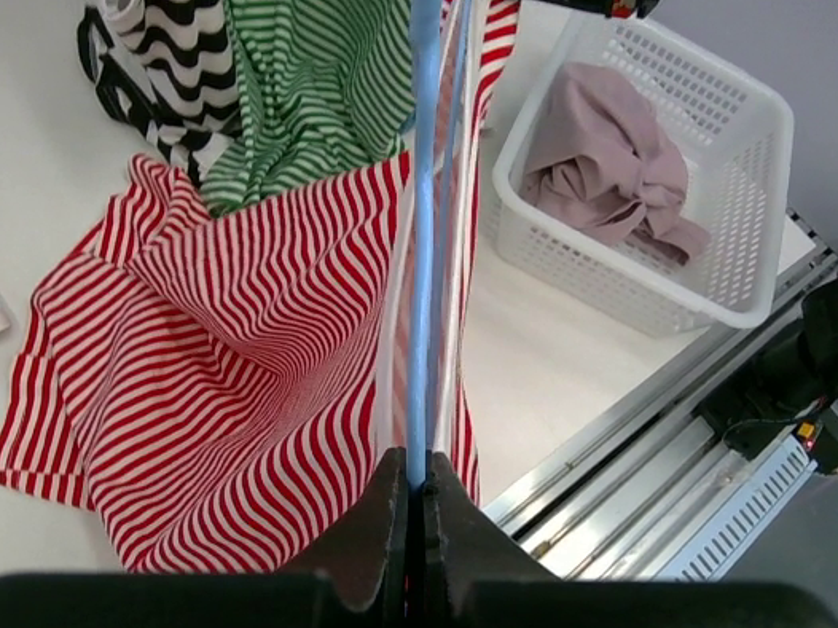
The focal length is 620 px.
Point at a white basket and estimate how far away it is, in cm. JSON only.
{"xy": [730, 123], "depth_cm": 70.3}
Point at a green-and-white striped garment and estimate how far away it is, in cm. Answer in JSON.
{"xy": [322, 53], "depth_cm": 58.4}
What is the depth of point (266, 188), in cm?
52.8
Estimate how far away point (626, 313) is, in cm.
59.0
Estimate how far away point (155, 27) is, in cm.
40.5
